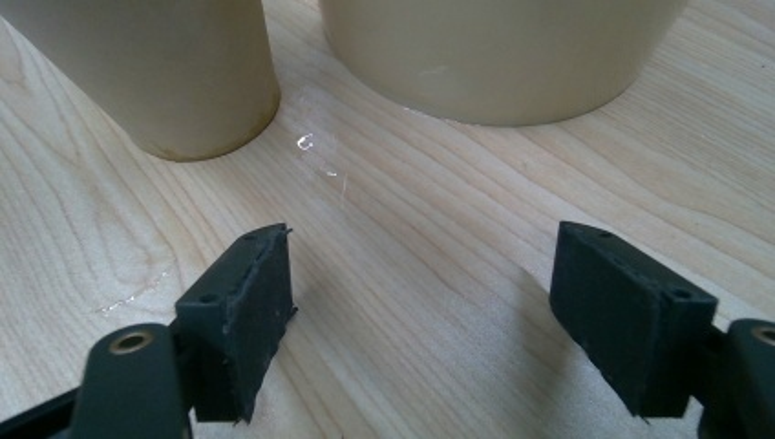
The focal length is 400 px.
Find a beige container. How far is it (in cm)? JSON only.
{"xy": [494, 55], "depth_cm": 11.4}
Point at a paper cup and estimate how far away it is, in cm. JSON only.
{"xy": [156, 75], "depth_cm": 9.8}
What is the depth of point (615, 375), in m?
0.07
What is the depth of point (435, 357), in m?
0.10
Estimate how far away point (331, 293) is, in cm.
10.7
